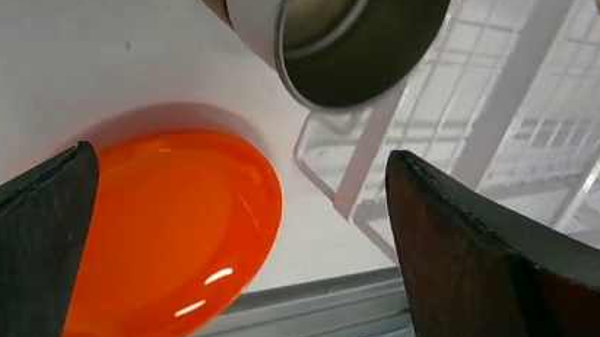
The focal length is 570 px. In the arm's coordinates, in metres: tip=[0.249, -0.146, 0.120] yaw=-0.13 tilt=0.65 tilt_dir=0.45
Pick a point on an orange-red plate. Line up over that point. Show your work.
Orange-red plate: at (184, 226)
Where the gripper would land: (102, 12)
Gap right in the picture ≈ 0.026 m
Gap up in the picture ≈ -0.128 m
Picture right, in the arm's axes = (cos(yaw), sin(yaw)) = (cos(-0.13), sin(-0.13)) = (0.992, -0.130)
Picture up, in the arm's axes = (-sin(yaw), cos(yaw)) = (0.130, 0.992)
Move = gap right × picture right + gap up × picture up = 0.026 × (0.992, -0.130) + (-0.128) × (0.130, 0.992) = (0.009, -0.130) m
Target = tip + move = (0.249, -0.146) + (0.009, -0.130) = (0.258, -0.276) m
Length of the move = √(0.009² + (-0.130)²) = 0.130 m
Lined up to begin with (within 0.02 m)? 0.130 ≥ 0.02, so no
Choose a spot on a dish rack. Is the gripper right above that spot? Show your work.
Dish rack: at (554, 108)
Where the gripper would land: (102, 12)
Gap right in the picture ≈ 0.362 m
Gap up in the picture ≈ -0.164 m
Picture right, in the arm's axes = (cos(yaw), sin(yaw)) = (cos(-0.13), sin(-0.13)) = (0.992, -0.130)
Picture up, in the arm's axes = (-sin(yaw), cos(yaw)) = (0.130, 0.992)
Move = gap right × picture right + gap up × picture up = 0.362 × (0.992, -0.130) + (-0.164) × (0.130, 0.992) = (0.338, -0.210) m
Target = tip + move = (0.249, -0.146) + (0.338, -0.210) = (0.587, -0.356) m
Length of the move = √(0.338² + (-0.210)²) = 0.398 m
Lined up (within 0.02 m)? 0.398 ≥ 0.02, so no
